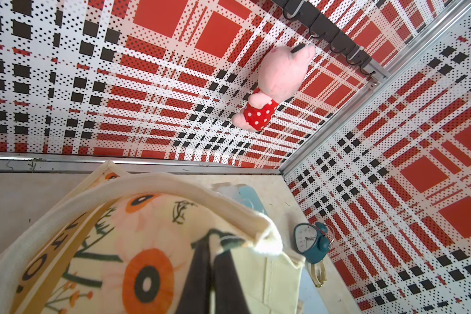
(1) How wide does the hand have to open to take the teal alarm clock seen at x=312, y=242?
Solution: 89 millimeters.
